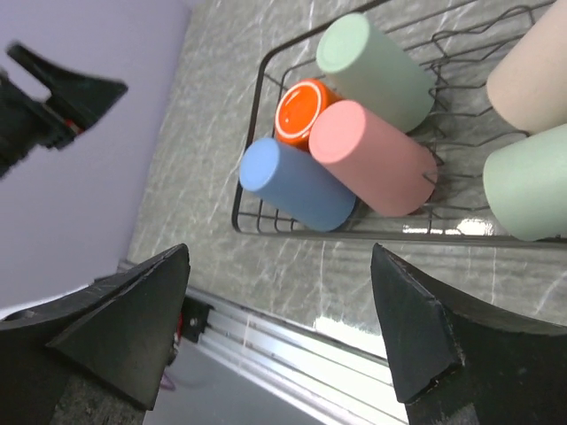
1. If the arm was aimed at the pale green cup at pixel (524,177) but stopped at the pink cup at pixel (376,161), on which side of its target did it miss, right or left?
left
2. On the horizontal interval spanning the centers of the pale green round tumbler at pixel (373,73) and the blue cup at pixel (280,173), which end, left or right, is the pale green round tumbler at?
right
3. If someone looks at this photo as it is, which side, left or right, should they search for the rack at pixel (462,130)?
right
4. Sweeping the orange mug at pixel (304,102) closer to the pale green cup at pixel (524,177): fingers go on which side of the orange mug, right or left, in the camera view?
left
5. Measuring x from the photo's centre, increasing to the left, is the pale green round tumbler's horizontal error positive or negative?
negative
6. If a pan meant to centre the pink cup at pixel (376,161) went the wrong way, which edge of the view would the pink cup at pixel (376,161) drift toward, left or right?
right
